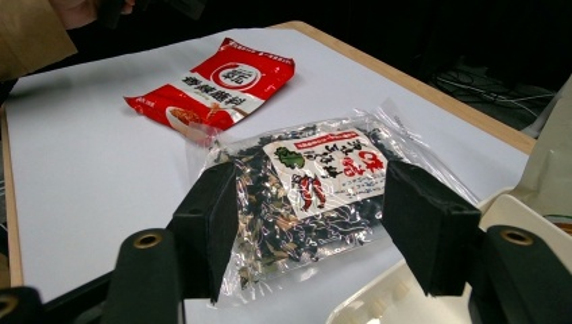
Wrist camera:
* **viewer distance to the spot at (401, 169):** 0.093 m
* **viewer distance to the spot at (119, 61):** 0.498 m
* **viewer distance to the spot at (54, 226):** 0.272 m
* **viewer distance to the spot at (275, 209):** 0.261 m
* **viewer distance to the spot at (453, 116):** 0.408 m
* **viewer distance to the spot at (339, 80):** 0.470 m
